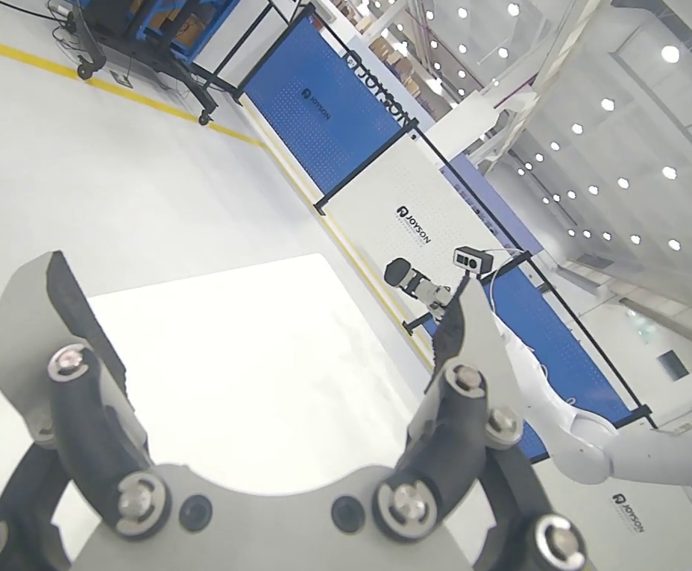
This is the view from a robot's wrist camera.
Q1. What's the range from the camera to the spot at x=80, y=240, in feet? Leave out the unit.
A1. 3.4

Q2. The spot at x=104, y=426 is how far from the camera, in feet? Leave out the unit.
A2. 0.2

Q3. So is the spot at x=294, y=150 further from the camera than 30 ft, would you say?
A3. no

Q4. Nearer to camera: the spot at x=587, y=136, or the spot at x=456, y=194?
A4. spot at x=456, y=194

